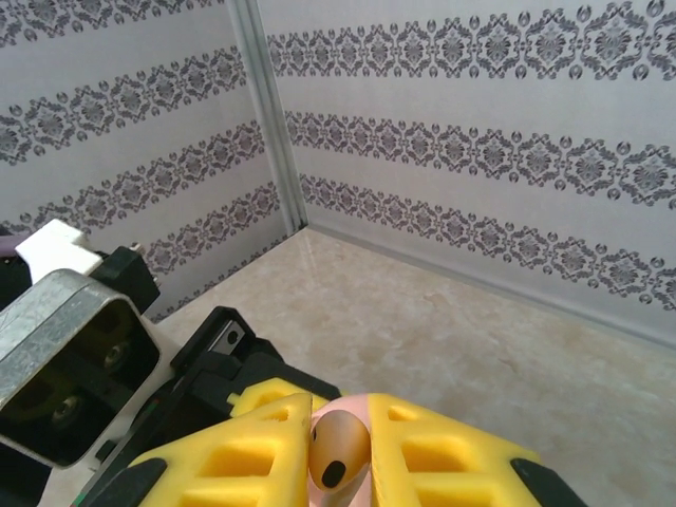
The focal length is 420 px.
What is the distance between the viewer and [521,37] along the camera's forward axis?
46.9cm

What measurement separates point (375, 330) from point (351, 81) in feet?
1.304

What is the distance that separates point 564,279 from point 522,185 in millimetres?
149

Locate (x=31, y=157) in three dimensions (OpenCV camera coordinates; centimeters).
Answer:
(-43.1, -14.1, 57.7)

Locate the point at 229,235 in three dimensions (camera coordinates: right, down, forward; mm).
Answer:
(-224, -47, 857)

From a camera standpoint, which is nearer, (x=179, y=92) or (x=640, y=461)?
(x=640, y=461)

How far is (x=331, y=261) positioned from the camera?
0.784 metres

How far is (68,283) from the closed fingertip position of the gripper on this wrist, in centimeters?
8.1

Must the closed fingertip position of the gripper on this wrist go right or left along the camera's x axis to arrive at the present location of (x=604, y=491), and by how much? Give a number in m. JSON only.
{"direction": "right", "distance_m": 0.250}

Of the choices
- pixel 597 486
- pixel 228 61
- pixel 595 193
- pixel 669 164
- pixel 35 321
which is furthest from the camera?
pixel 228 61

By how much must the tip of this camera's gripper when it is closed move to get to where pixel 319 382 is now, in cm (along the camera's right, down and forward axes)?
(-0.7, 1.0, 5.7)

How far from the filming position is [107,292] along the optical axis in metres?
0.112

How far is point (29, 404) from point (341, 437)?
78 mm

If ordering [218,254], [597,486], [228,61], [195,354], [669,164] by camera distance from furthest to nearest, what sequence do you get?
[218,254]
[228,61]
[669,164]
[597,486]
[195,354]

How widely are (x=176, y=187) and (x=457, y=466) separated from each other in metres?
0.760

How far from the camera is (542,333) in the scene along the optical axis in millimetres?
554

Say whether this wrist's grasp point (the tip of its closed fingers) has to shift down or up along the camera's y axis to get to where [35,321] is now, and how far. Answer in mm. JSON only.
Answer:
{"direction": "up", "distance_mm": 19}

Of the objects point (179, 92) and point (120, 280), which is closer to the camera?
point (120, 280)

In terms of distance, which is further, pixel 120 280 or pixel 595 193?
pixel 595 193

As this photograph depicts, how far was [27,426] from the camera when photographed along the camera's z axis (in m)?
0.099

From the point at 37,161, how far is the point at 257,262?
0.388 metres

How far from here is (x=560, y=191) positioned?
526 mm

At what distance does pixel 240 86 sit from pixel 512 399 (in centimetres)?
68.9

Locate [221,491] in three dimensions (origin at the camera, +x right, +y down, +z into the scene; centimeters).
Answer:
(-1.7, 3.3, 5.8)

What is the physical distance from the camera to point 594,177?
0.490 metres

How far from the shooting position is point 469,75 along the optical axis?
0.533 m

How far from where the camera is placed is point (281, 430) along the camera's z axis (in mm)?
73
